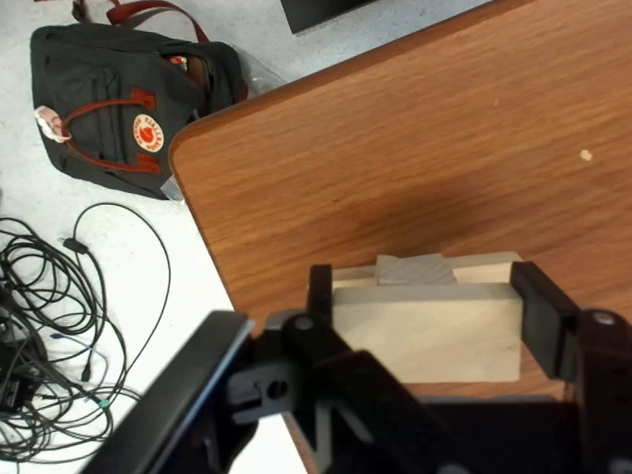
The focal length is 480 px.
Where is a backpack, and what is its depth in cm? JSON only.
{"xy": [126, 83], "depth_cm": 75.7}
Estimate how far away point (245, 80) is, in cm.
90.3
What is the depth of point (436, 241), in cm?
23.1
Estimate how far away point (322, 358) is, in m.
0.102
